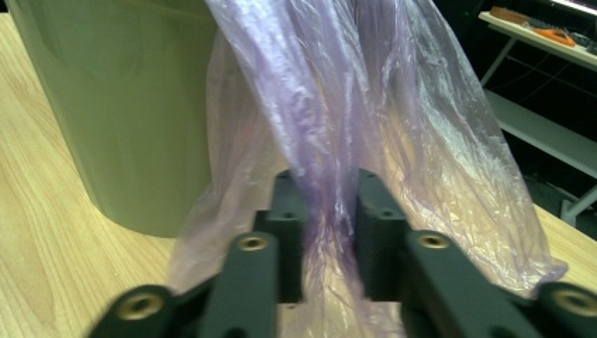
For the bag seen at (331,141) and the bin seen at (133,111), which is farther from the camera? The bin
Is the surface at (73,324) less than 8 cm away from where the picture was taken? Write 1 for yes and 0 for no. 0
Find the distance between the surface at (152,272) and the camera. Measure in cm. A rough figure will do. About 21 cm
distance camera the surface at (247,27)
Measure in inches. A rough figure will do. About 4 in
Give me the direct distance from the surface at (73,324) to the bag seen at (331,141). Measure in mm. About 189 mm
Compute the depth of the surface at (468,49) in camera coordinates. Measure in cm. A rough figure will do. About 155 cm
